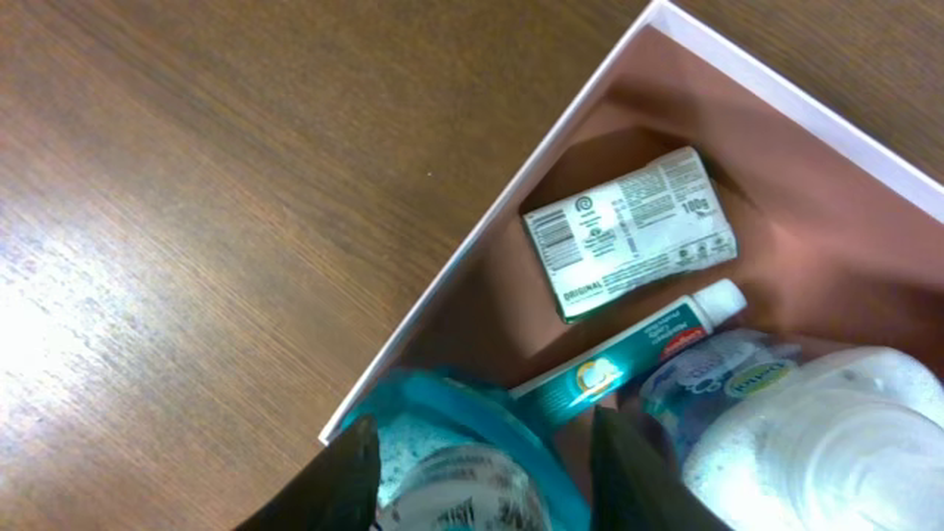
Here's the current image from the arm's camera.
Q1. If you want to line up with the bottle at (807, 440), is it a left or a right move?
A1. Right.

Q2. Would a 4 cm advance of the TCP along its approach vector fall short of the bottle at (807, 440)?
A2. No.

Q3. Is the bottle at (807, 440) higher or lower than the gripper's aim point in the wrist camera, and by what distance?
A3. Down 2.2 cm.

